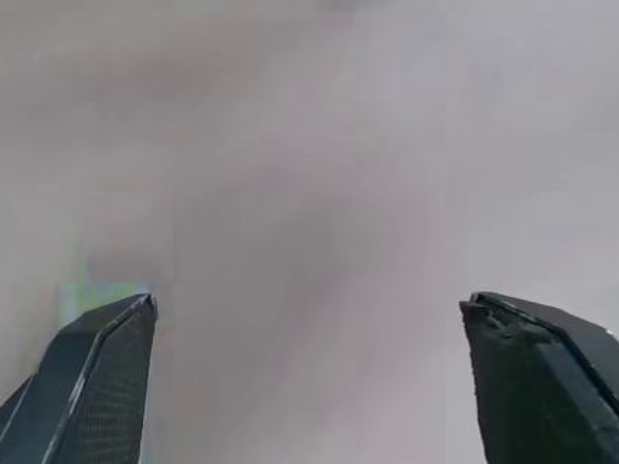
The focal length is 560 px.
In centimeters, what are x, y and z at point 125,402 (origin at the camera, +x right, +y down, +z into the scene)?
(-2.7, 2.5, 7.9)

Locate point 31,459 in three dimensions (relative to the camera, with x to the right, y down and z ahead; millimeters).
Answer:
(-30, 24, 56)

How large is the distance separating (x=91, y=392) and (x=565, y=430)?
0.186 feet

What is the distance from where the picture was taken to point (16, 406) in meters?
0.061

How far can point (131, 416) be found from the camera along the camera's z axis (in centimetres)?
8.1

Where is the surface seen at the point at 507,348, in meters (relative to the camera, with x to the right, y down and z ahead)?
(0.029, 0.017, 0.082)

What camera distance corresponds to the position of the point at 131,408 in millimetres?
82

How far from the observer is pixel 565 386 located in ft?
0.223

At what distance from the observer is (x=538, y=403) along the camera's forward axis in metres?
0.072

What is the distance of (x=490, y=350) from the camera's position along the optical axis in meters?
0.090

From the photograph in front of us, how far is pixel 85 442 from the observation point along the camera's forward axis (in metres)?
0.062

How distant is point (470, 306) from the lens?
0.101 m

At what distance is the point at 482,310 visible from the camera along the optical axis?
0.097 metres
